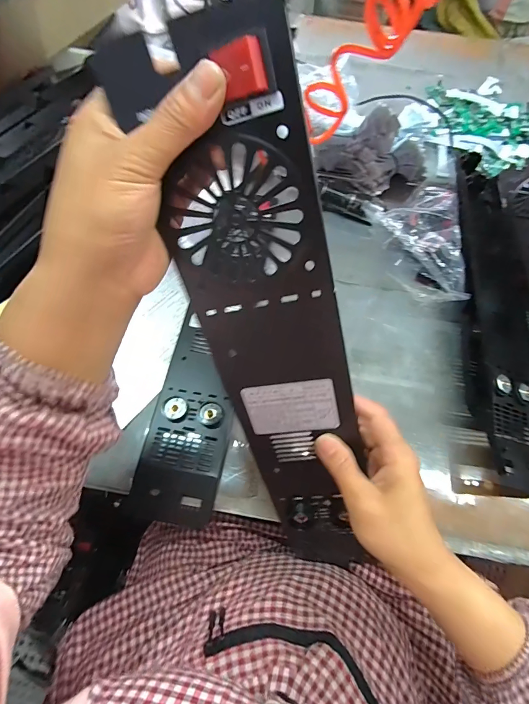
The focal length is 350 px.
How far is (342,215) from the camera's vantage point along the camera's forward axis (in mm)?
613

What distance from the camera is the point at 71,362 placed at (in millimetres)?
198

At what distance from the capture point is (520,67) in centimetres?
84.3

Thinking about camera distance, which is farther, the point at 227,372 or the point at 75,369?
the point at 227,372

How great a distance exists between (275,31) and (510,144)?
2.522ft

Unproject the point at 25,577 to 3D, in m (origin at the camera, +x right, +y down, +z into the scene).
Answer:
(-0.156, 0.146, 0.239)

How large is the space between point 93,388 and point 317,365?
5.71 inches

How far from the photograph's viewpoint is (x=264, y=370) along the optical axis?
0.258 metres

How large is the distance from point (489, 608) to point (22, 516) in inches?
12.52

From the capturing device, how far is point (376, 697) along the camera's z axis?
32.1cm

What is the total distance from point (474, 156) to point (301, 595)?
2.440 feet

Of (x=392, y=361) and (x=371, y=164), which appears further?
(x=371, y=164)

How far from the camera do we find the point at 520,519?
16.02 inches

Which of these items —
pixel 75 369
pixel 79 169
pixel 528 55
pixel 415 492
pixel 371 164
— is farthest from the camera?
pixel 528 55

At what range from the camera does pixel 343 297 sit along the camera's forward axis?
52.5cm

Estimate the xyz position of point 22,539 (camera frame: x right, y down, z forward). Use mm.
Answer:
(-158, 122, 238)

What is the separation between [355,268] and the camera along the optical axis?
552mm

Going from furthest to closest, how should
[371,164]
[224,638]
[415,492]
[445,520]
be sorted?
[371,164] > [445,520] > [224,638] > [415,492]

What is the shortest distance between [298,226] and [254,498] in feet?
1.093

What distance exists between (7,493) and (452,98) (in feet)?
3.396

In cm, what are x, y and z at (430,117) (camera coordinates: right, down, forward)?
(31.7, -45.0, 64.0)

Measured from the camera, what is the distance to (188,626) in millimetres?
373

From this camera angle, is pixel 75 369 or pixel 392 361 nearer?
pixel 75 369
